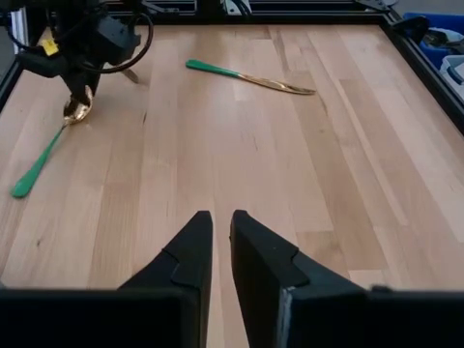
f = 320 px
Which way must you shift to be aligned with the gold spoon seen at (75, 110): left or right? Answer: left
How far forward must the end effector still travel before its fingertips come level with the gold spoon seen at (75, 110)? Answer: 381 millimeters
